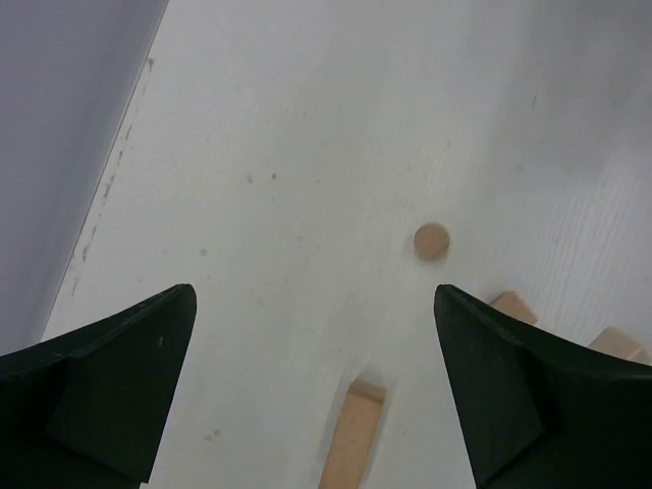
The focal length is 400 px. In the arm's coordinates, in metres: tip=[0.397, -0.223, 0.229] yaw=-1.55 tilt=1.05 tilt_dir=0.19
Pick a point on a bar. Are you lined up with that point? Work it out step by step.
Bar: at (351, 433)
Going straight down, the gripper lands at: (387, 318)
Gap right in the picture ~ -0.026 m
Gap up in the picture ~ -0.091 m
Picture right, in the arm's axes = (cos(yaw), sin(yaw)) = (cos(-1.55), sin(-1.55)) = (0.021, -1.000)
Picture up, in the arm's axes = (-sin(yaw), cos(yaw)) = (1.000, 0.021)
Move = gap right * picture right + gap up * picture up = -0.026 * (0.021, -1.000) + (-0.091) * (1.000, 0.021) = (-0.092, 0.024) m
New position = tip + move = (0.397, -0.223) + (-0.092, 0.024) = (0.305, -0.199) m
Distance to move = sqrt((-0.092)**2 + 0.024**2) = 0.095 m
Lined up (within 0.02 m)? 0.095 >= 0.02, so no
